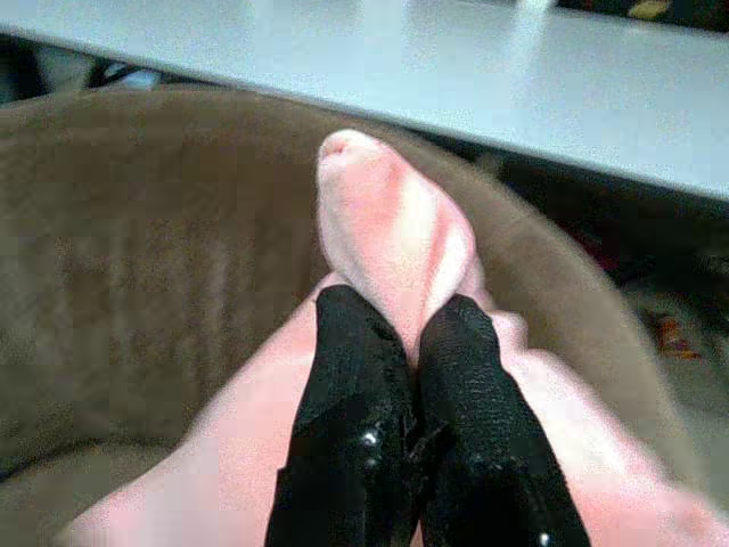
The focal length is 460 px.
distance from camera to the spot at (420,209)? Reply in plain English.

Its depth is about 9.0 cm.

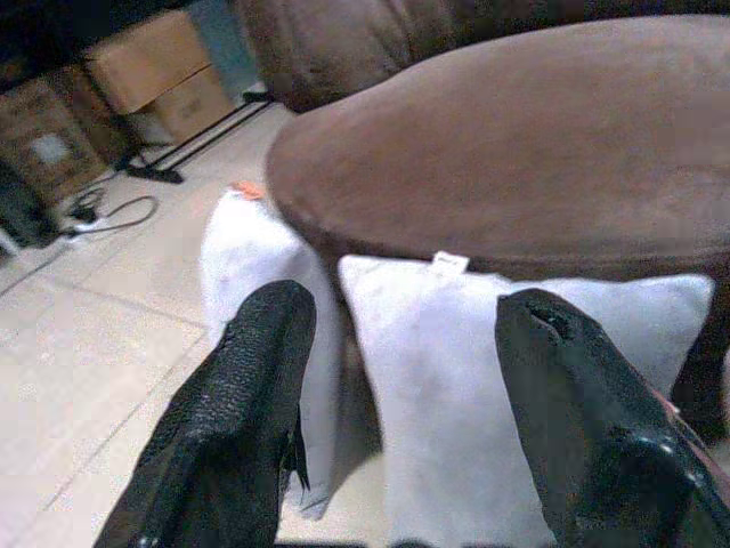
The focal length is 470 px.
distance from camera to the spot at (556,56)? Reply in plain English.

Its depth is about 55.6 cm.

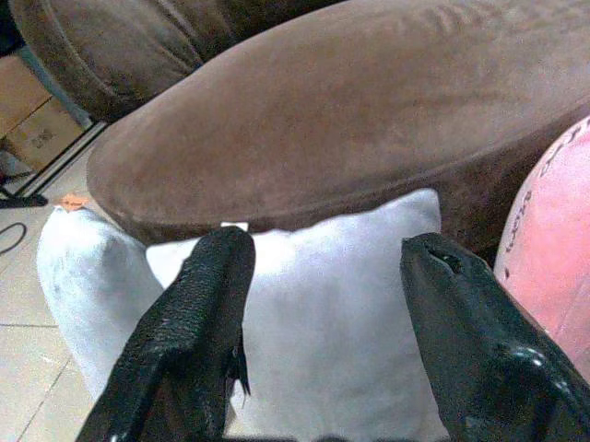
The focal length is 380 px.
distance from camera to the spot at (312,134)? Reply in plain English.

Its depth is about 35.2 cm.

